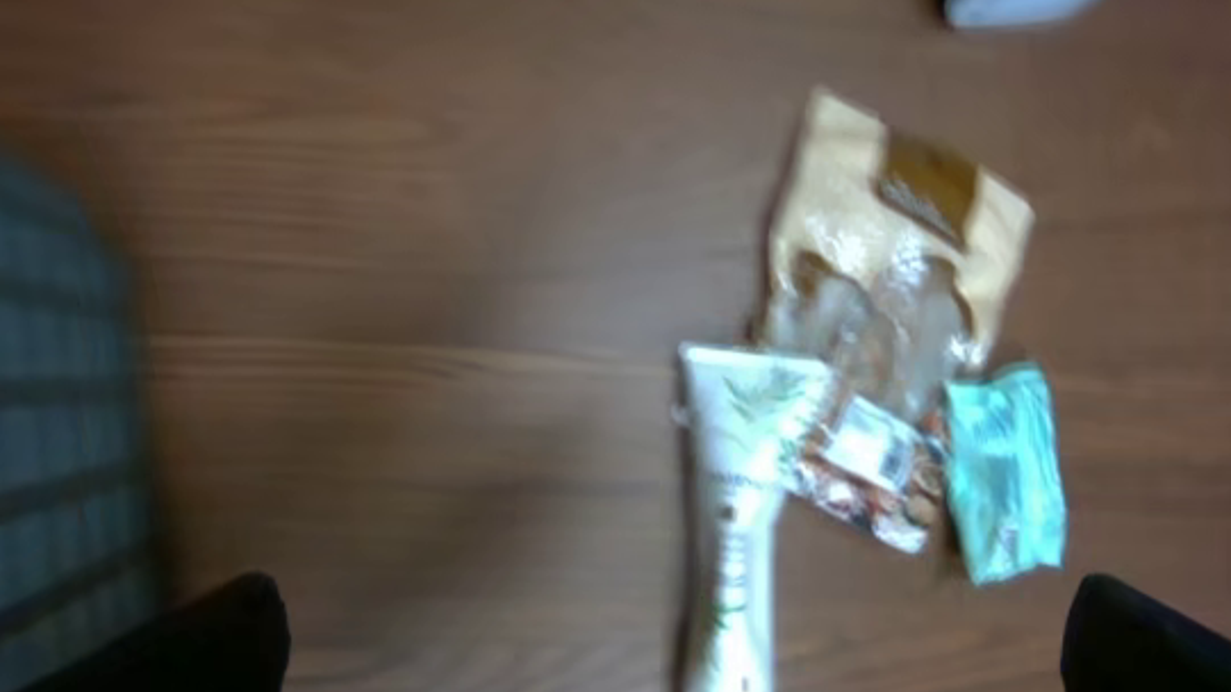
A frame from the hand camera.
If some code reports x(the tube) < x(the green packet located at 1006,490) for this photo, which way across the image, left or right, does its x-axis run?

right

After mirroring the image horizontally, which of the two has the smaller x coordinate, the green packet located at 1006,490 or the tube?

the green packet

